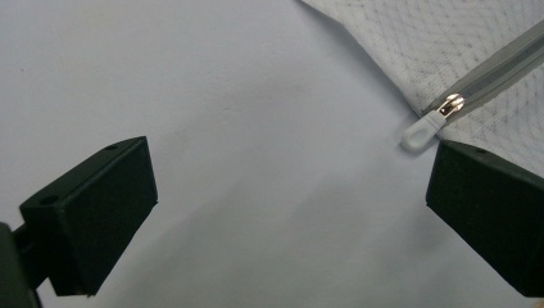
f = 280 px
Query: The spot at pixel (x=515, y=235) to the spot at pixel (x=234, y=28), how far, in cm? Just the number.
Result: 16.2
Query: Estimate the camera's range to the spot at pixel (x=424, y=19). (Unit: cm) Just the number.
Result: 16.2
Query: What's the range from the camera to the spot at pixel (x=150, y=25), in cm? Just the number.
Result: 17.3
